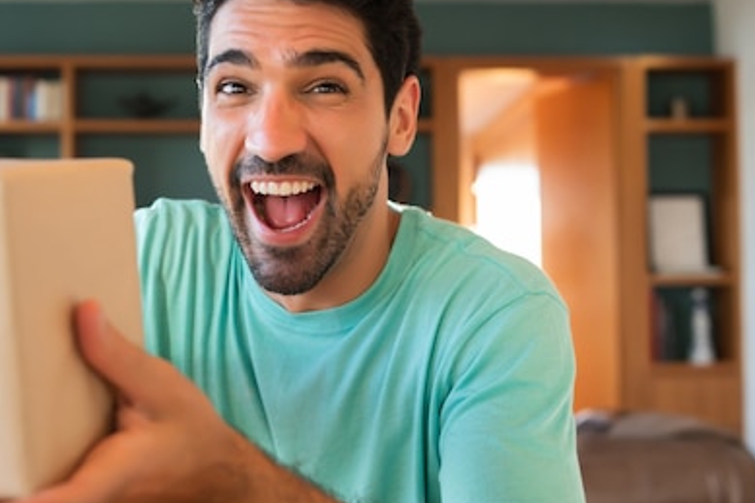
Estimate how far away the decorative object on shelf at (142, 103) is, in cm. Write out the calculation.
Edge pixels: (118, 104), (174, 104)
Actual size ≈ 31.8 cm
Size in the image = 174 - 118 = 56 px
Focal length ≈ 930 px
Depth = focal length × actual size / size in the image = 930 × 31.8 / 56 = 528.1 cm
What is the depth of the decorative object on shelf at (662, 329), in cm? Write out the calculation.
Edge pixels: (657, 290), (658, 360)
Actual size ≈ 39.4 cm
Size in the image = √((658 - 657)² + (360 - 290)²) = 70 px
Depth = focal length × actual size / size in the image = 930 × 39.4 / 70 = 523.5 cm
